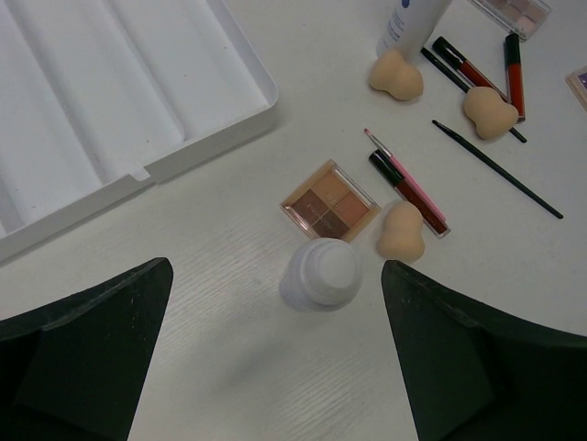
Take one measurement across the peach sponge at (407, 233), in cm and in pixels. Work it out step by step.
Actual size ≈ 3.6 cm
Edges: (382, 225), (423, 238)
Apparent size = √((423 − 382)² + (238 − 225)²) = 43 px
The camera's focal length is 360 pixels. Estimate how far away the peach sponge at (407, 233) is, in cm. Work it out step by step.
Depth = focal length × actual size ÷ apparent size = 360 × 3.6 ÷ 43 = 30.1 cm
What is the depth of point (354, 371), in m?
0.304
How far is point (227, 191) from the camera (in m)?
0.330
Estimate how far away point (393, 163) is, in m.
0.348
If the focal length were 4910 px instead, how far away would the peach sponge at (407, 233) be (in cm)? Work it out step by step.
Depth = focal length × actual size ÷ apparent size = 4910 × 3.6 ÷ 43 = 411.1 cm
